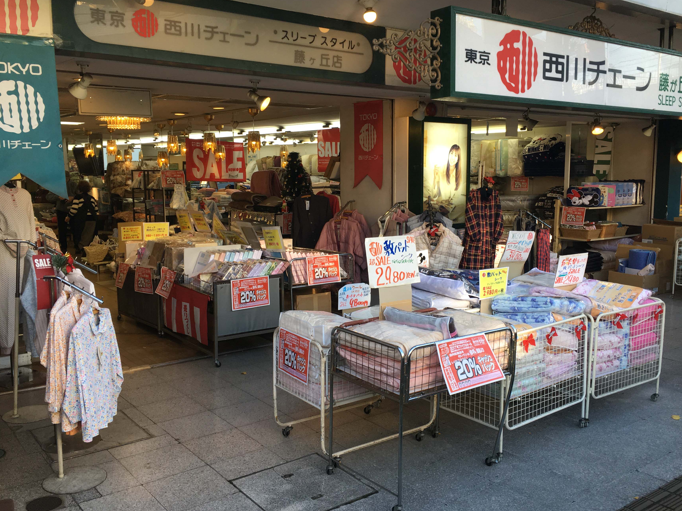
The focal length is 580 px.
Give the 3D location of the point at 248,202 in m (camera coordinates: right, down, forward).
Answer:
(-1.69, -0.98, 10.68)

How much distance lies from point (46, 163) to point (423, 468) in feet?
11.5

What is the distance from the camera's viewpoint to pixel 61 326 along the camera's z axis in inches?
142

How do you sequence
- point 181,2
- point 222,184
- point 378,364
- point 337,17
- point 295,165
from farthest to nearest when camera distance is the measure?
point 222,184, point 295,165, point 337,17, point 181,2, point 378,364

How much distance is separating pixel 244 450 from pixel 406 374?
158 centimetres

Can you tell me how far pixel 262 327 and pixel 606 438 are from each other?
3.48m

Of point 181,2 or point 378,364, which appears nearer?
point 378,364

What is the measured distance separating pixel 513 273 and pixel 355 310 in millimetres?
2126

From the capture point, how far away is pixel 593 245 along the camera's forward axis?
1005 centimetres

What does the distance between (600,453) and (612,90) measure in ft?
9.25

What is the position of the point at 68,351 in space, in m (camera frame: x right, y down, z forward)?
(-1.67, 0.59, 3.61)

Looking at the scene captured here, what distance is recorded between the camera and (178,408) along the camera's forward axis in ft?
16.0

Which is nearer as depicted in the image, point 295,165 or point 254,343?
point 254,343

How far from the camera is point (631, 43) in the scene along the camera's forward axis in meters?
4.74

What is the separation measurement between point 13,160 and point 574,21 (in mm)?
5779

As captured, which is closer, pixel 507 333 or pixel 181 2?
pixel 507 333

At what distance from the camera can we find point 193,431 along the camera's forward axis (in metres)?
4.44

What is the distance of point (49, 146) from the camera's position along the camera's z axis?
4.44 metres

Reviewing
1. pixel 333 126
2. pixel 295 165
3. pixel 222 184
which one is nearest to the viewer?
pixel 295 165

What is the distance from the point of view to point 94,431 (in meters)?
3.67

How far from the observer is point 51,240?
6.63 m

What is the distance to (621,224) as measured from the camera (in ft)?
35.3

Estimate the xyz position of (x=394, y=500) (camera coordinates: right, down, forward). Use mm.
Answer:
(319, 1451, 3429)
